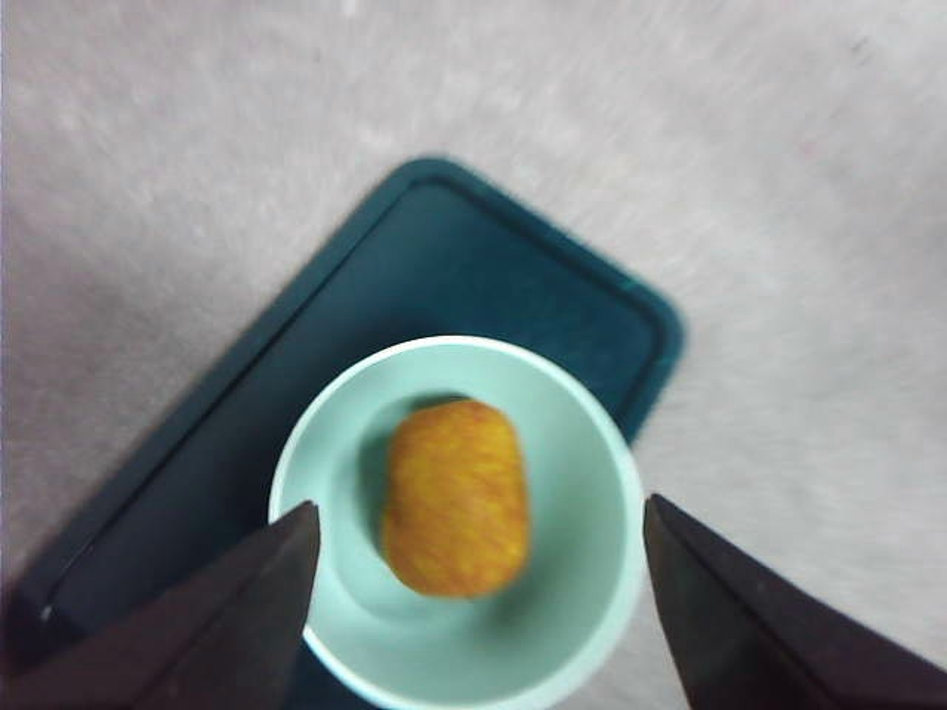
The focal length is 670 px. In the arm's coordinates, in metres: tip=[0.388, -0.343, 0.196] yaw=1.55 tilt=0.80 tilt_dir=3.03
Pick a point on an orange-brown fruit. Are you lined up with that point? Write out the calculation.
Orange-brown fruit: pixel (455, 499)
Going straight down, the gripper lands at: (457, 590)
Offset right in the image ≈ -0.002 m
Offset up in the image ≈ 0.029 m
Image right, in the arm's axes = (cos(yaw), sin(yaw)) = (cos(1.55), sin(1.55)) = (0.021, 1.000)
Image up, in the arm's axes = (-sin(yaw), cos(yaw)) = (-1.000, 0.021)
Move = offset right × image right + offset up × image up = -0.002 × (0.021, 1.000) + 0.029 × (-1.000, 0.021) = (-0.029, -0.001) m
Target = tip + move = (0.388, -0.343) + (-0.029, -0.001) = (0.359, -0.344) m
Length of the move = √((-0.029)² + (-0.001)²) = 0.029 m
Lined up (within 0.02 m)? 0.029 ≥ 0.02, so no
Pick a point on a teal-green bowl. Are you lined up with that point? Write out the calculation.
Teal-green bowl: pixel (586, 590)
Going straight down, the gripper lands at: (457, 590)
Offset right in the image ≈ 0.044 m
Offset up in the image ≈ 0.000 m
Image right, in the arm's axes = (cos(yaw), sin(yaw)) = (cos(1.55), sin(1.55)) = (0.021, 1.000)
Image up, in the arm's axes = (-sin(yaw), cos(yaw)) = (-1.000, 0.021)
Move = offset right × image right + offset up × image up = 0.044 × (0.021, 1.000) + 0.000 × (-1.000, 0.021) = (0.001, 0.044) m
Target = tip + move = (0.388, -0.343) + (0.001, 0.044) = (0.389, -0.299) m
Length of the move = √(0.001² + 0.044²) = 0.044 m
Lined up (within 0.02 m)? 0.044 ≥ 0.02, so no
